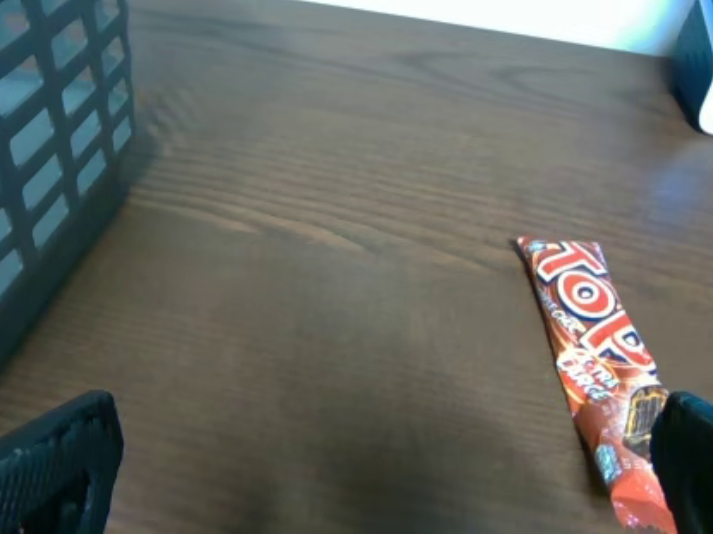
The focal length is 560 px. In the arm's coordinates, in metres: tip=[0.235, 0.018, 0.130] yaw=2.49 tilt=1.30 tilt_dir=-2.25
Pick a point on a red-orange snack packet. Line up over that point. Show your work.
Red-orange snack packet: pixel (615, 395)
Going straight down, the gripper lands: below the picture
Gap right in the picture ≈ 0.118 m
Gap up in the picture ≈ 0.085 m
Picture right, in the arm's axes = (cos(yaw), sin(yaw)) = (cos(2.49), sin(2.49)) = (-0.795, 0.606)
Picture up, in the arm's axes = (-sin(yaw), cos(yaw)) = (-0.606, -0.795)
Move = gap right × picture right + gap up × picture up = 0.118 × (-0.795, 0.606) + 0.085 × (-0.606, -0.795) = (-0.145, 0.004) m
New position = tip + move = (0.235, 0.018) + (-0.145, 0.004) = (0.090, 0.022) m
Distance to move = √((-0.145)² + 0.004²) = 0.145 m
Lined up before the move (within 0.02 m)? 0.145 ≥ 0.02, so no
